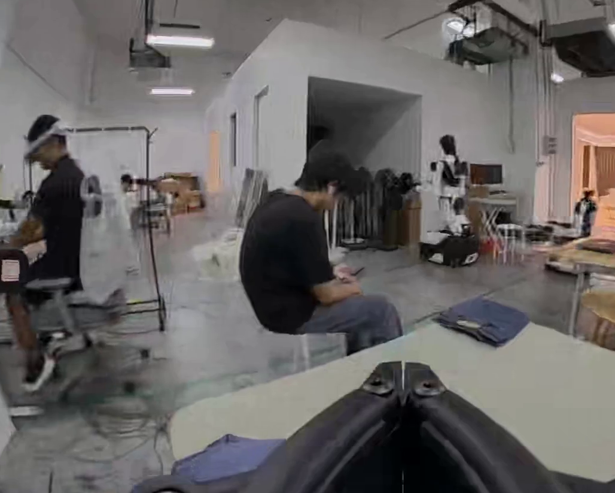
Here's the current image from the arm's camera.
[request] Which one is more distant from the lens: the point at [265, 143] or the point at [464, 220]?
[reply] point at [265, 143]
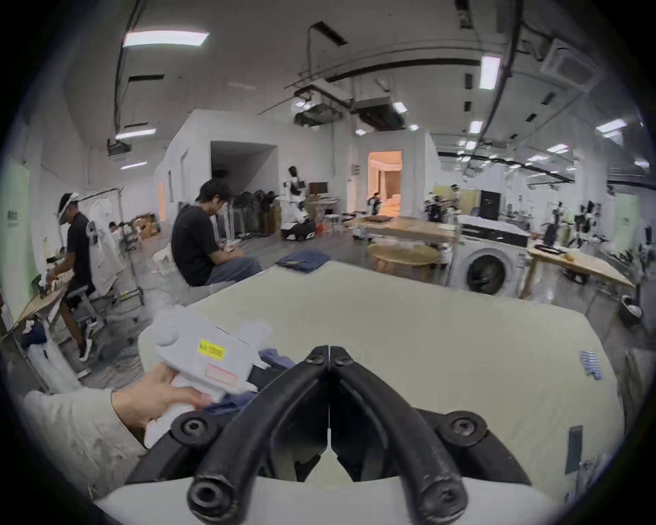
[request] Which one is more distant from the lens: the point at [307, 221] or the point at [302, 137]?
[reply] point at [302, 137]
